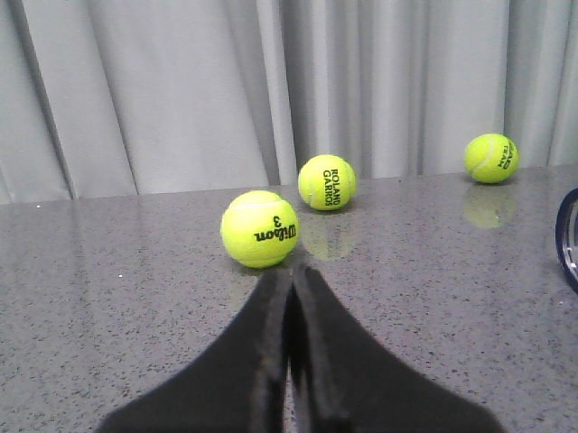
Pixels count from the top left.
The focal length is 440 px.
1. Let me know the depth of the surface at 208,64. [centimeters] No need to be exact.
about 61 cm
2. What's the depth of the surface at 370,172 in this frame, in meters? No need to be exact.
about 0.68 m
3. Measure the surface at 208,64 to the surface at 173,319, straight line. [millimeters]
about 398 mm
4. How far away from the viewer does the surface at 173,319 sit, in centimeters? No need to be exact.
about 32 cm
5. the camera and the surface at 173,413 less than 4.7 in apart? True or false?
true
